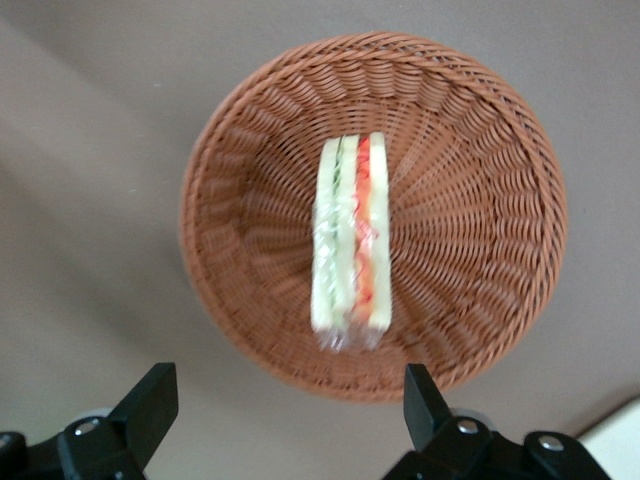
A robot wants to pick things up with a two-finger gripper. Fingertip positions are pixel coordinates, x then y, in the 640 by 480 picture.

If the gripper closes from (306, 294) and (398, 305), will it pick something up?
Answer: Yes

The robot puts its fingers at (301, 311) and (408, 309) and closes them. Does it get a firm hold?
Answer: Yes

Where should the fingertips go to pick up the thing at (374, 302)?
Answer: [[290, 270], [412, 247]]

